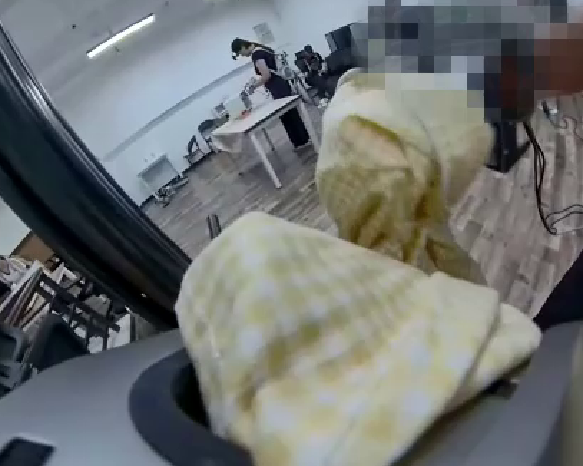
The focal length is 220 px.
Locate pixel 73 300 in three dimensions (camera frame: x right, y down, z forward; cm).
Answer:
(-170.3, 60.1, 117.8)

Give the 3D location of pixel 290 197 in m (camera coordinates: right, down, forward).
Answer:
(-0.010, -0.365, 2.187)

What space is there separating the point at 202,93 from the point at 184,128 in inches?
35.55

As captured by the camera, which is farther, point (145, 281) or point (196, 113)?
point (196, 113)

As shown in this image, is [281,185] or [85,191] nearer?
[85,191]

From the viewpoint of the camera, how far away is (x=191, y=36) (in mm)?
3202

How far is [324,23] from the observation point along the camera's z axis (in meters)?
3.574

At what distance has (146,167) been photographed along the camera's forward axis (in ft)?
12.429

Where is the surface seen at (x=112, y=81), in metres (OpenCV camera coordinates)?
(-3.415, -2.989, 2.709)

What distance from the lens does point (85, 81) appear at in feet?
7.776

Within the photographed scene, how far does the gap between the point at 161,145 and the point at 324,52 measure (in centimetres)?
441.5

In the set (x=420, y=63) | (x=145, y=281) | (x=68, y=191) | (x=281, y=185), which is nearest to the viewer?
(x=68, y=191)

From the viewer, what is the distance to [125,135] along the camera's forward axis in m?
3.335

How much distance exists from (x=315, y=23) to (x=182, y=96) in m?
3.503

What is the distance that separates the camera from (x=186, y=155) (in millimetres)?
4318

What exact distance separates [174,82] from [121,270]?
5.201 metres

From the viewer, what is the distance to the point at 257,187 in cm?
265.2

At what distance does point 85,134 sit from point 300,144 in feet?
13.859

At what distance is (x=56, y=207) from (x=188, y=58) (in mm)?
5398

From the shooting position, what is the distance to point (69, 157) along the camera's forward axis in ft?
0.191

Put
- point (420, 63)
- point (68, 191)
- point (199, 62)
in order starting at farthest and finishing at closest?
point (199, 62)
point (420, 63)
point (68, 191)

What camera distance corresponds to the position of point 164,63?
3.164m

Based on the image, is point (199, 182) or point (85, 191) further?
point (199, 182)
